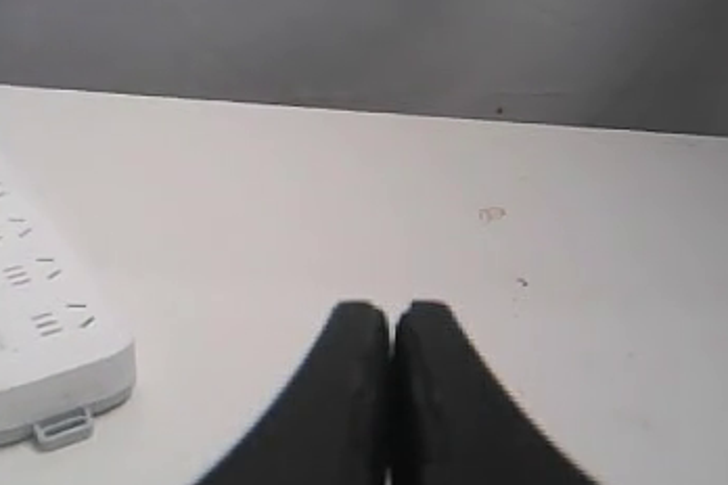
Determine the left-right offset of the power strip at column 28, row 352 from the fingertips. Report lengths in cm.
Something like 13.7 centimeters to the left.

How much does the wrist need to advance for the fingertips to be even with the power strip at column 28, row 352 (cm)?
I'd say 25.5 centimeters.

